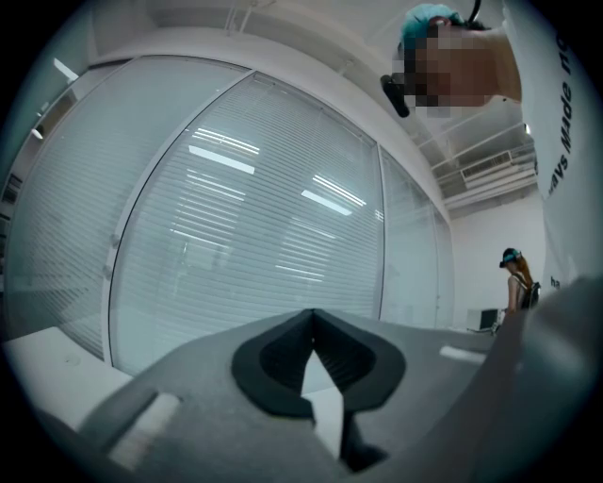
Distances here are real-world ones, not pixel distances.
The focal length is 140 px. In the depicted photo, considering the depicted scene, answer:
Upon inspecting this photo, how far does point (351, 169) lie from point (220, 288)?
1.035 metres

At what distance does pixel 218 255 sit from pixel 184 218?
0.603ft

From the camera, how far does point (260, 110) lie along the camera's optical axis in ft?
2.138

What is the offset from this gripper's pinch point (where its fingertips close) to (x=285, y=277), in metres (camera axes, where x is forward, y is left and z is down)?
(0.443, 0.078, 0.094)

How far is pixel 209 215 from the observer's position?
0.461m

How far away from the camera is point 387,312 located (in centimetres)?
83.9

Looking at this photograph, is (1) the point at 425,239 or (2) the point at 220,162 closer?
(2) the point at 220,162

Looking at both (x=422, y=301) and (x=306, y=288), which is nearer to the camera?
(x=306, y=288)

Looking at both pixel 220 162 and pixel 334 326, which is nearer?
pixel 334 326

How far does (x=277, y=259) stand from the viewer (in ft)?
1.810

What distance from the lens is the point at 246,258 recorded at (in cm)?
49.8

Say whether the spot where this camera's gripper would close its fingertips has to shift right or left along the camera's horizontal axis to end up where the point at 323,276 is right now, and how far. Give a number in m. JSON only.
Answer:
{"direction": "right", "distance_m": 0.089}

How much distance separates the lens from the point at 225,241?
0.474 meters

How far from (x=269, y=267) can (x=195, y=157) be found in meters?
0.559

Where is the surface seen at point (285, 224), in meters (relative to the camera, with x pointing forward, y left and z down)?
(0.597, 0.075, -0.071)

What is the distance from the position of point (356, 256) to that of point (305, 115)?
102.2 centimetres

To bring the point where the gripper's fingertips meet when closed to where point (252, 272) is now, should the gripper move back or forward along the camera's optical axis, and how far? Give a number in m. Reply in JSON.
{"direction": "forward", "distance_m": 0.388}

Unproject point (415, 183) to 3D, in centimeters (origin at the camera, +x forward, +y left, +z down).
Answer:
(157.2, -153.7, -78.6)

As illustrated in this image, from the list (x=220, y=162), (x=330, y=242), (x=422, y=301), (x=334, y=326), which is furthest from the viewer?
(x=422, y=301)

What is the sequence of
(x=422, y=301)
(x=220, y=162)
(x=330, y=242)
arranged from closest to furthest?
(x=220, y=162) < (x=330, y=242) < (x=422, y=301)

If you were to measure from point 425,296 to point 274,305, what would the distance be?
1617mm

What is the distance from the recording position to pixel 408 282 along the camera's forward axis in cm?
103.3

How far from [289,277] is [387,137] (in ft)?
7.148

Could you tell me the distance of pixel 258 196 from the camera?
22.16 inches

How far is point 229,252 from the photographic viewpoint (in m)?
0.474

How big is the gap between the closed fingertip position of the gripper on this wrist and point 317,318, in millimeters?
14

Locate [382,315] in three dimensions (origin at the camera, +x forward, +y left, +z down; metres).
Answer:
(0.812, -0.536, 0.499)
